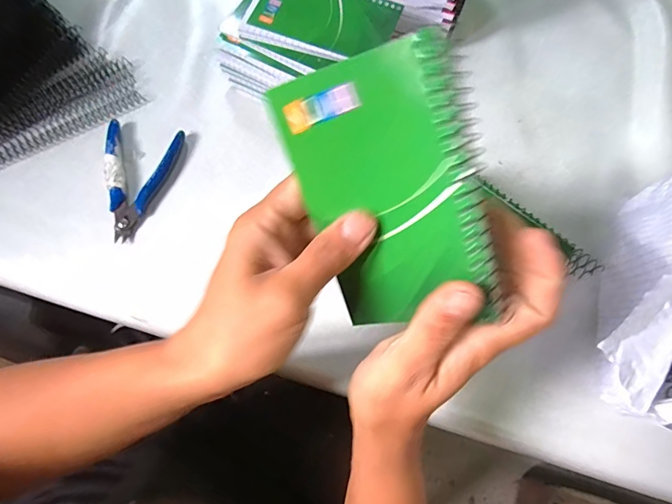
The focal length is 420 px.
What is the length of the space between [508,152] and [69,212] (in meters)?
0.42

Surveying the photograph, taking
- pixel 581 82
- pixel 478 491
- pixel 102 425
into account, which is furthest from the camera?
pixel 478 491

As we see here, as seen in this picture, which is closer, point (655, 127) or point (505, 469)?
point (655, 127)

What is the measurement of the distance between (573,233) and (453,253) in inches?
10.84

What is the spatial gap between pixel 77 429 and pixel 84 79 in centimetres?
35.6

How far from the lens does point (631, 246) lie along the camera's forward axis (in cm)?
32.0

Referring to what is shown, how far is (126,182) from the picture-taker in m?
0.39

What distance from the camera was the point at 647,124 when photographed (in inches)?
17.57

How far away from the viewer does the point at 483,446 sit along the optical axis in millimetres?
1052

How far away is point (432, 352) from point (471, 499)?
3.408 ft

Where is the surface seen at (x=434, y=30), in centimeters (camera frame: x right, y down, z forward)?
(10.4, -23.2, 44.4)

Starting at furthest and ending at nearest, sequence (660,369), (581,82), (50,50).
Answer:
(581,82) → (50,50) → (660,369)

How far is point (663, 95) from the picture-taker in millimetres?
469

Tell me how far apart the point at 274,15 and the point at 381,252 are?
1.038 ft

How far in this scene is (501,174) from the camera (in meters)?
0.42

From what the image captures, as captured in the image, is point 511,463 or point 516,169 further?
point 511,463

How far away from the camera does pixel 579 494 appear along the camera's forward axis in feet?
2.90

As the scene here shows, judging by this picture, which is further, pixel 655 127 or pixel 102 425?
pixel 655 127

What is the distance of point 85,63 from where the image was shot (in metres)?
0.43

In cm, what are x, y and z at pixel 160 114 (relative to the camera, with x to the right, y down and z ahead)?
(-17.5, -13.7, 42.2)

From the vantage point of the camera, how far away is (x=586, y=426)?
33.4 cm

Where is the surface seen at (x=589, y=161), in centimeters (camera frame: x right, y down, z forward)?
(25.4, -9.1, 42.6)
